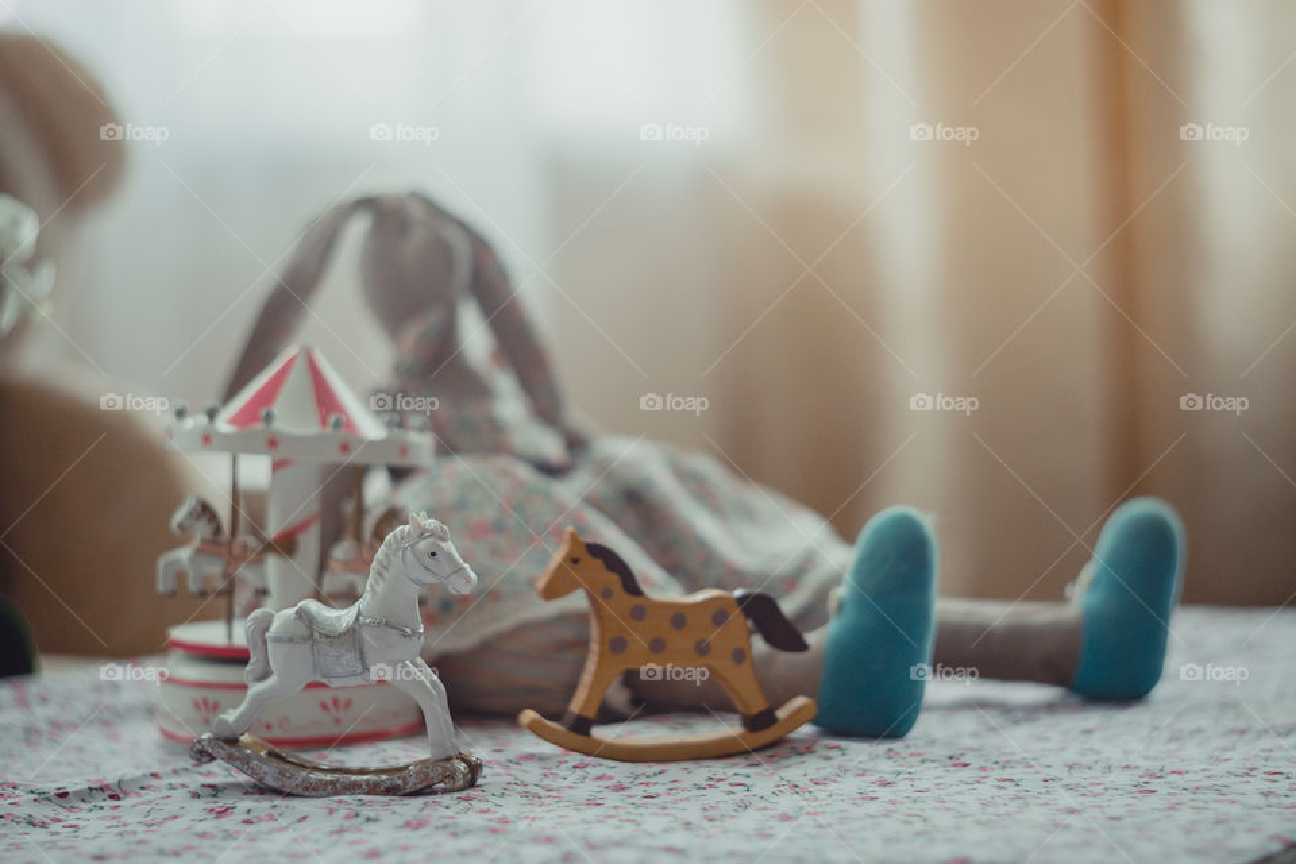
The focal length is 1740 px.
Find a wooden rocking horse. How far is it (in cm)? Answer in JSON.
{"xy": [664, 647], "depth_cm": 58.3}
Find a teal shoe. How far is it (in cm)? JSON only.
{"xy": [882, 632], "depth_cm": 59.8}
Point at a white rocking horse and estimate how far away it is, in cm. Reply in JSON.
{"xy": [361, 635], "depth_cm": 53.9}
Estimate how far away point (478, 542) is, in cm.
65.6
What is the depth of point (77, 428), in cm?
87.6
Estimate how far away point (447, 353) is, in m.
0.719
